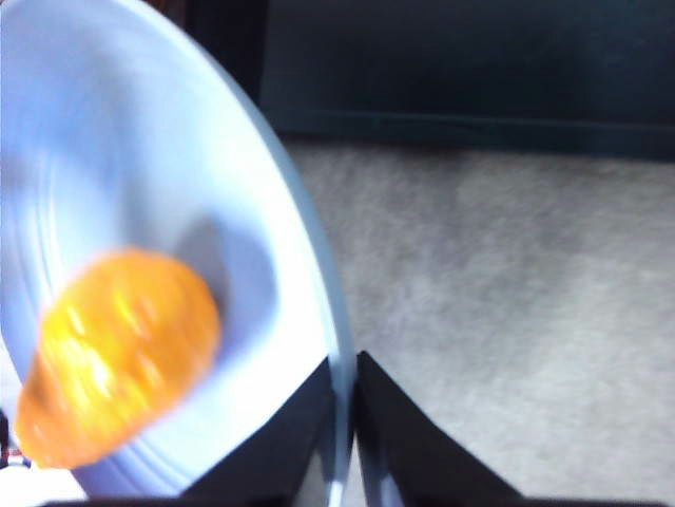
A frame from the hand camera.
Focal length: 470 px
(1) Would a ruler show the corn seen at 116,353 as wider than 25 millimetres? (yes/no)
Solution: Yes
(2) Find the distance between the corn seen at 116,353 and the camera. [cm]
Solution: About 13.5 centimetres
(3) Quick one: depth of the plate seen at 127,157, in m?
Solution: About 0.150 metres
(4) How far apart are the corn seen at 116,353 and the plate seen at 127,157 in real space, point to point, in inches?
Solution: About 2.4 inches
